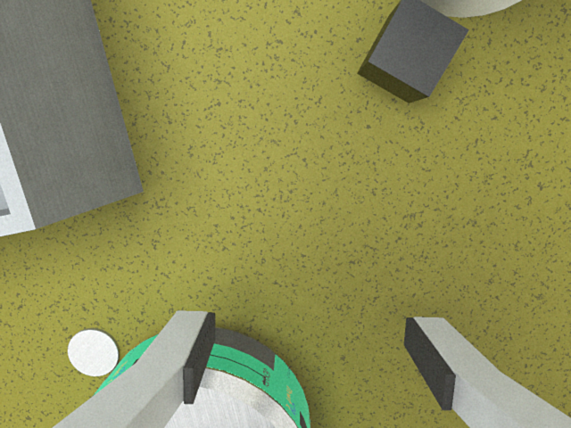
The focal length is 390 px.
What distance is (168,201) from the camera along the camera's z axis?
0.144 meters

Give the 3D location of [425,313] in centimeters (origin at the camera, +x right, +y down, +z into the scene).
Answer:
(5.5, 3.9, 15.1)

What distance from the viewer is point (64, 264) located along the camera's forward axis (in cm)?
15.0

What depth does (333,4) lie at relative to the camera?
13.0 cm

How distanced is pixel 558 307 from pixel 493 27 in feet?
0.351

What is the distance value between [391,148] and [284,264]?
2.30 inches

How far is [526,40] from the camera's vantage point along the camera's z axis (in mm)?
131

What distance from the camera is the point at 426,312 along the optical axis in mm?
150

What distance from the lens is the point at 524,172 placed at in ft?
0.457

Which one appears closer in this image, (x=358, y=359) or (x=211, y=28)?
(x=211, y=28)

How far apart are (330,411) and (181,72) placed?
0.145 metres

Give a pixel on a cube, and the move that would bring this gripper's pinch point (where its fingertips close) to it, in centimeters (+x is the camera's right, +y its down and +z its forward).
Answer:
[412,51], offset (3.0, -8.3, -0.6)

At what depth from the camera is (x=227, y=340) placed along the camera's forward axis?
0.141 meters

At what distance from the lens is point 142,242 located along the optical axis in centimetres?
14.7

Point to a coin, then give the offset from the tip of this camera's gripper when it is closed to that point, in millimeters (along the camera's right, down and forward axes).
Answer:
[94,351], offset (-84, 20, 36)

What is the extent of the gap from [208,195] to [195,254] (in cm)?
2.4

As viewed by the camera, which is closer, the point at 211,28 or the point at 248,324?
the point at 211,28

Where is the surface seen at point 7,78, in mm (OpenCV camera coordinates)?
(-61, -30, 84)
